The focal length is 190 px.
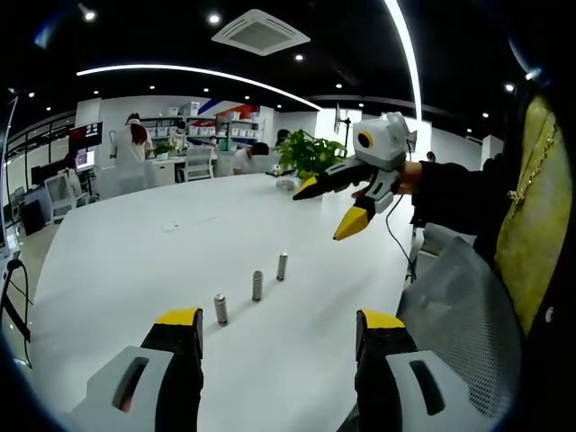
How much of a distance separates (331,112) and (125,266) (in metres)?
6.56

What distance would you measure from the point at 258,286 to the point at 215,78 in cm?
571.6

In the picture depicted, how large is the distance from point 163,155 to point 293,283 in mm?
3638

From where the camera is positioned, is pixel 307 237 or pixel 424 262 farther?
pixel 424 262

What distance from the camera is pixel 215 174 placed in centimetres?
292.0

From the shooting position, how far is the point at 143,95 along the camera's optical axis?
321.6cm

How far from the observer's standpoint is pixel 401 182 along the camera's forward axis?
0.821ft

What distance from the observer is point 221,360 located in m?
0.19

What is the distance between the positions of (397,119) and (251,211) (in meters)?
0.58

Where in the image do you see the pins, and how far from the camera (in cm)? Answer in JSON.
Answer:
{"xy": [256, 284], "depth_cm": 28.6}

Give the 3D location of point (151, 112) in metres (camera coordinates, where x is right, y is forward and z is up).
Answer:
(-3.637, 3.647, 3.056)

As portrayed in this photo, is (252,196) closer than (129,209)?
No

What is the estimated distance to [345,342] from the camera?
23.1cm

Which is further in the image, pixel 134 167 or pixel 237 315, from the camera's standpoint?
pixel 134 167

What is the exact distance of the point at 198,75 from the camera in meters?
3.44

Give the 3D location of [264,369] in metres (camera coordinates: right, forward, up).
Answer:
(-0.024, 0.186, -0.182)

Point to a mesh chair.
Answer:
(468, 325)

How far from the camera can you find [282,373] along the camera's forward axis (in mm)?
182

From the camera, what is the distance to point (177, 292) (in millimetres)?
286
